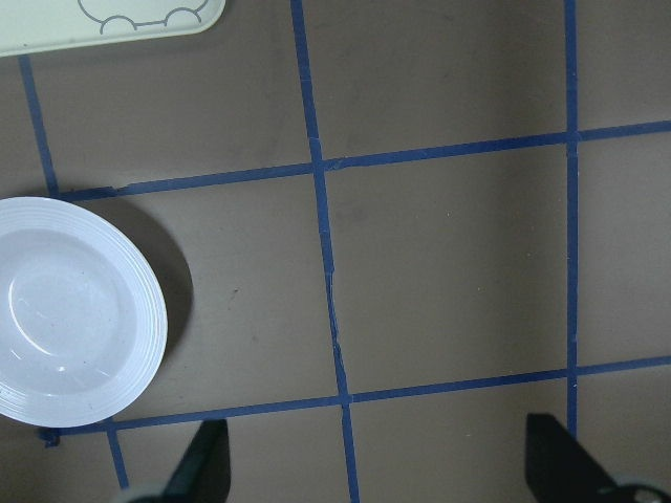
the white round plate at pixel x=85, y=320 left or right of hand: Left
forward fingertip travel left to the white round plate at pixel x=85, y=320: 12in
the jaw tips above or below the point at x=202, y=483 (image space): Above
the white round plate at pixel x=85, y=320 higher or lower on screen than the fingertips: Higher
